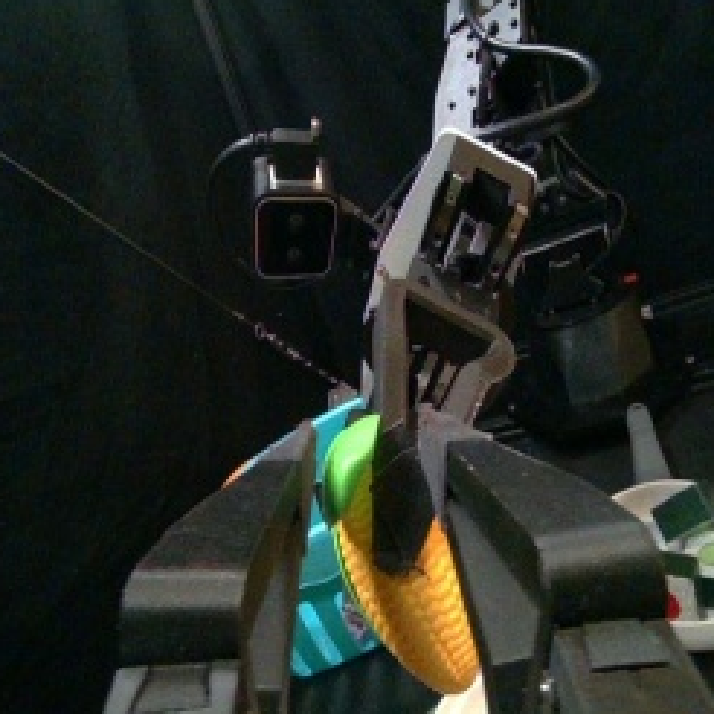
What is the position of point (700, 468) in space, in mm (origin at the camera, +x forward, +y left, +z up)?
(396, -303, -74)

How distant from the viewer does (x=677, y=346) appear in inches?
20.15

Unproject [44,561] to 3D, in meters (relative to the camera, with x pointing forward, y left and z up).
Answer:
(0.391, 0.272, -0.134)

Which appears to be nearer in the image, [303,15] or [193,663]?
[193,663]

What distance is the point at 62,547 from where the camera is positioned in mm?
404

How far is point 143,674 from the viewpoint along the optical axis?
69 mm

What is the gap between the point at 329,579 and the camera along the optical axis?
1.177 ft

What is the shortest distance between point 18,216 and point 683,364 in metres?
0.68

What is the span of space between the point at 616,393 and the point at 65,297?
56.7cm

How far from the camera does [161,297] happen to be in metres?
0.53

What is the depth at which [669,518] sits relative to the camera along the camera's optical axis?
0.33m

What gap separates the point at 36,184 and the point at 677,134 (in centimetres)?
72.8

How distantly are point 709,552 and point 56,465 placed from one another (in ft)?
1.71

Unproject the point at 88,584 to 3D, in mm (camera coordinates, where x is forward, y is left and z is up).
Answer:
(417, 249, -159)

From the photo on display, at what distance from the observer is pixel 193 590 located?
71 millimetres

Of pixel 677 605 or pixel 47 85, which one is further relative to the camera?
pixel 47 85

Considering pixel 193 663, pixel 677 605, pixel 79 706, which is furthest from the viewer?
pixel 79 706

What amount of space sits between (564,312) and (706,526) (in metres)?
0.23

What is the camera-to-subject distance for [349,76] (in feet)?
2.19

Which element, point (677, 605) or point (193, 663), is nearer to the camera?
point (193, 663)

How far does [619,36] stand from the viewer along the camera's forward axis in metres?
0.56

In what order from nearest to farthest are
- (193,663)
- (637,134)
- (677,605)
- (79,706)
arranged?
1. (193,663)
2. (677,605)
3. (79,706)
4. (637,134)

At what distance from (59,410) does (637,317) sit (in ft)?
1.92
